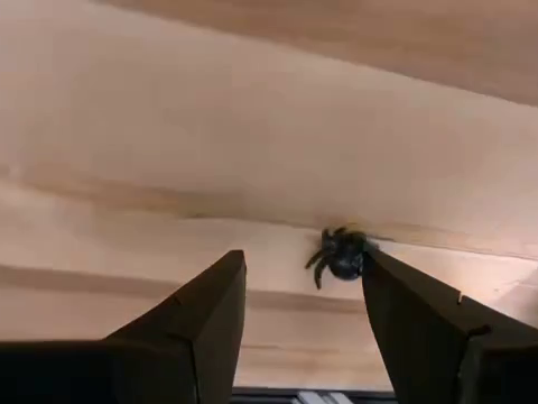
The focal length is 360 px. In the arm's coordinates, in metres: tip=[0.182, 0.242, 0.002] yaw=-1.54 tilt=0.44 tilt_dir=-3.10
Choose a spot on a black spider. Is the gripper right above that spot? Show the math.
Black spider: pixel (340, 254)
Going straight down, the gripper lands at: (308, 243)
Error right in the picture: about 0.010 m
Error up in the picture: about -0.002 m
Picture right, in the arm's axes = (cos(yaw), sin(yaw)) = (cos(-1.54), sin(-1.54)) = (0.031, -1.000)
Picture up, in the arm's axes = (-sin(yaw), cos(yaw)) = (1.000, 0.031)
Move = error right * picture right + error up * picture up = 0.010 * (0.031, -1.000) + (-0.002) * (1.000, 0.031) = (-0.002, -0.010) m
Goal = tip + move = (0.182, 0.242) + (-0.002, -0.010) = (0.180, 0.232) m
Length of the move = sqrt((-0.002)^2 + (-0.010)^2) = 0.010 m
Lined up (within 0.02 m)? 0.010 < 0.02, so yes
